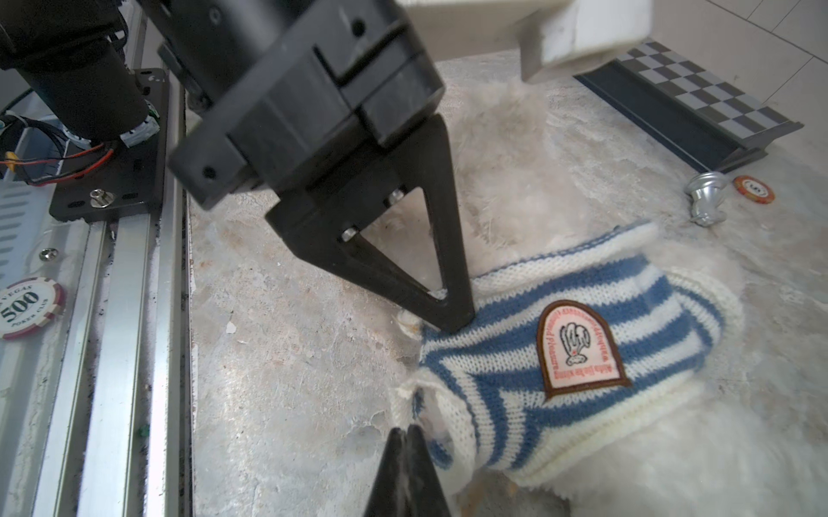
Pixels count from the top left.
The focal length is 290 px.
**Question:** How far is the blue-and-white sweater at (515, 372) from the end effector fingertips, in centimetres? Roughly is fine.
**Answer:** About 6 cm.

